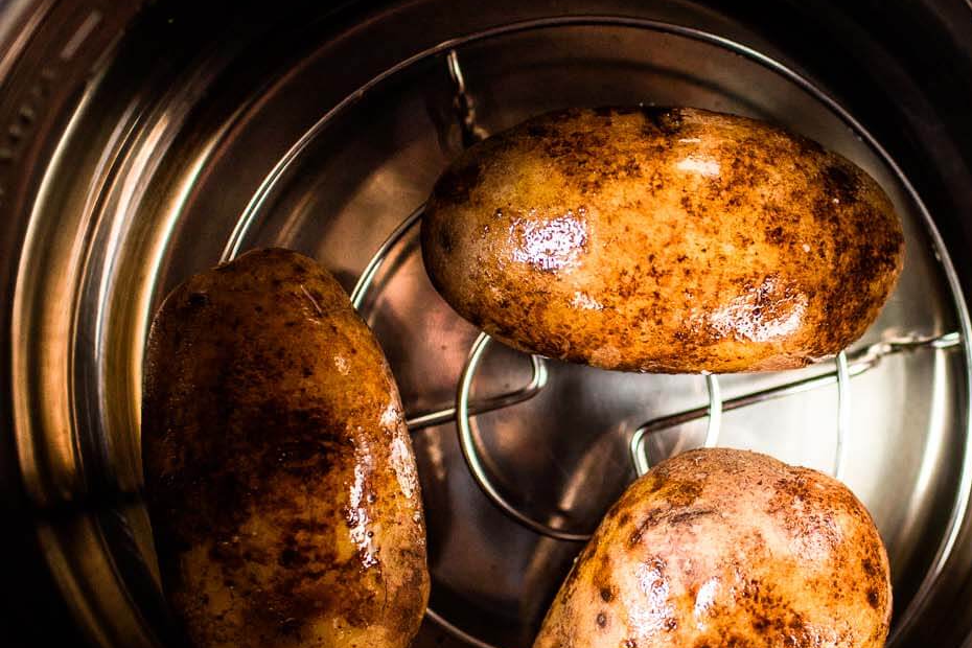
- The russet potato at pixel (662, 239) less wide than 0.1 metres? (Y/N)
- Y
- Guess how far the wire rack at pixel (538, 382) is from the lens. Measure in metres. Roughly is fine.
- 0.44 metres
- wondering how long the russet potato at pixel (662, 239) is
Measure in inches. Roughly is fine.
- 4 inches
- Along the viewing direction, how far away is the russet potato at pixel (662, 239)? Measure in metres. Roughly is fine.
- 0.38 metres
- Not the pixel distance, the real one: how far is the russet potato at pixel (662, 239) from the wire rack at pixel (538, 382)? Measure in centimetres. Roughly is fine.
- 8 centimetres
